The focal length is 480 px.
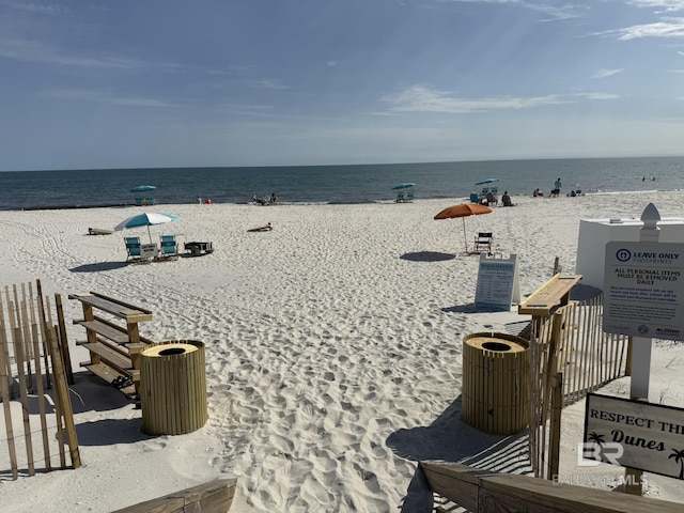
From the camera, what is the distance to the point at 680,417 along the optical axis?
2.40m

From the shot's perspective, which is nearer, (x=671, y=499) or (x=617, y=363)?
(x=671, y=499)

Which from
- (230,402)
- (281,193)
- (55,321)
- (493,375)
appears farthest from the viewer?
(281,193)

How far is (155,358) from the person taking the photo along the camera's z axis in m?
4.17

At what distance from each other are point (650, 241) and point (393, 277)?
789cm

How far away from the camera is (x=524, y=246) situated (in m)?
14.6

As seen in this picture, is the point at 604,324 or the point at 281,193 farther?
the point at 281,193

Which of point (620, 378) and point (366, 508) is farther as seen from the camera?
point (620, 378)

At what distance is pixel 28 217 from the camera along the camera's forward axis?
25.8 meters

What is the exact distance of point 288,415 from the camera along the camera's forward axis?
4.64 m

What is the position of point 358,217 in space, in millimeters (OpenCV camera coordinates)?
(846, -1993, 24469)

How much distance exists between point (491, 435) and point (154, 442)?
9.62ft

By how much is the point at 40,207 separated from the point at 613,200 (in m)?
40.7

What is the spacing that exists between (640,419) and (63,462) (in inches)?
157

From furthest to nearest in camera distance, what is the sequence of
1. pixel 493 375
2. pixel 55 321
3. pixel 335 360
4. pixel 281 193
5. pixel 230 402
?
pixel 281 193 → pixel 55 321 → pixel 335 360 → pixel 230 402 → pixel 493 375

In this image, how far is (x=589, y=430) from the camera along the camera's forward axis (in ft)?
8.68

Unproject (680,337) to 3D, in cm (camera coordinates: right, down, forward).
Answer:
(194, 46, 274)

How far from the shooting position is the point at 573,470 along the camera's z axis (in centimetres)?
365

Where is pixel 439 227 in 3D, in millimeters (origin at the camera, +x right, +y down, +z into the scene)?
(4007, -1204, 19625)

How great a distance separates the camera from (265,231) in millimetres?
19516

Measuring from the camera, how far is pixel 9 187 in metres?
72.6

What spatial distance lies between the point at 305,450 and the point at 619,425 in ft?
7.95

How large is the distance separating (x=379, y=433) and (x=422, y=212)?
903 inches
